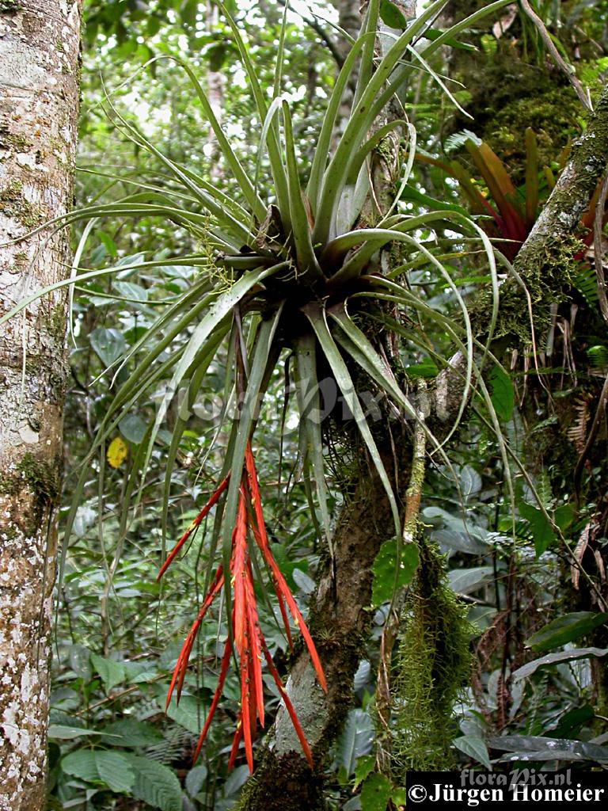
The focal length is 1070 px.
<question>The broad green leaf @ (351, 399) from the spot at pixel (21, 178), distance (m)?</question>
<answer>~0.57 meters</answer>
<question>Let me know the depth of the spot at pixel (21, 178). [m]</question>
<answer>~1.52 meters</answer>
<question>What depth would a depth sensor at the camera report for the broad green leaf @ (351, 399) (m)?</question>
<answer>~1.44 meters</answer>
<question>How far from the camera would you say the spot at pixel (47, 167) is (m)?</question>
<answer>~1.54 meters</answer>
<question>Please report the distance between the lens and the spot at pixel (51, 241). [m]</question>
<answer>~1.54 meters</answer>
<question>Could you estimate how far the spot at pixel (48, 188) is from the camera (m)?</question>
<answer>~1.54 meters</answer>
<question>How far do you reckon the spot at pixel (48, 188) is from the spot at pixel (47, 167) (m)?</question>
<answer>~0.03 meters</answer>
